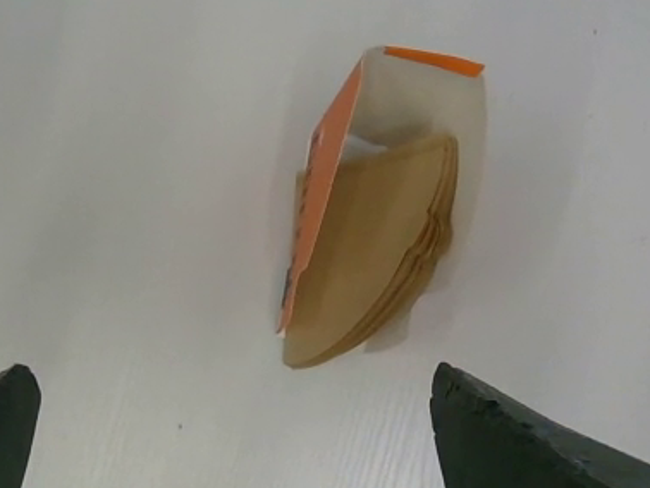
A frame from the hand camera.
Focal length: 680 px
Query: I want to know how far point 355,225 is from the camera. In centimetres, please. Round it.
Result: 37 cm
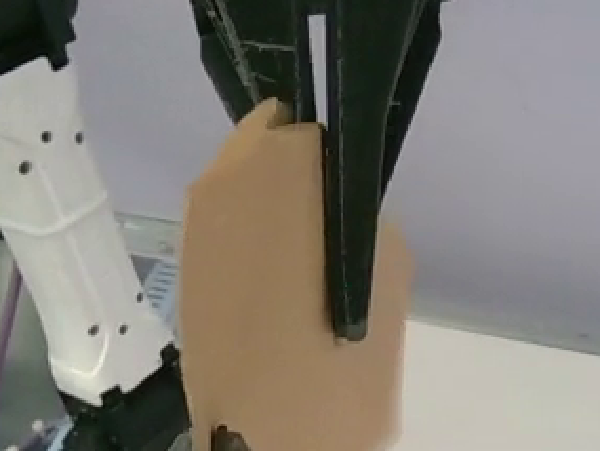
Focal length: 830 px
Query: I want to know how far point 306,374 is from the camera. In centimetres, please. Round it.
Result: 16 cm
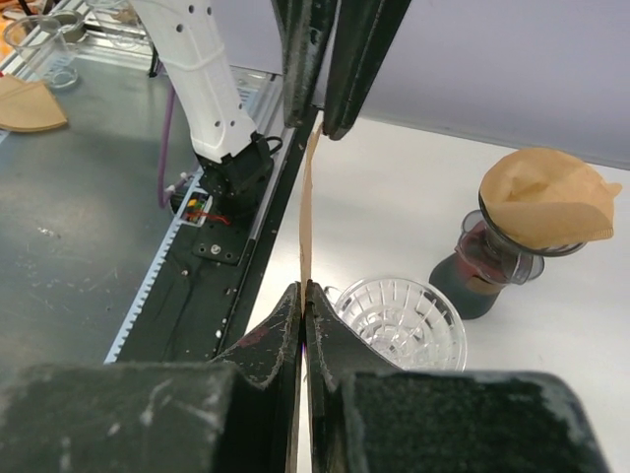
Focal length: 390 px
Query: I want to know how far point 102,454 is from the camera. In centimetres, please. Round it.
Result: 3 cm
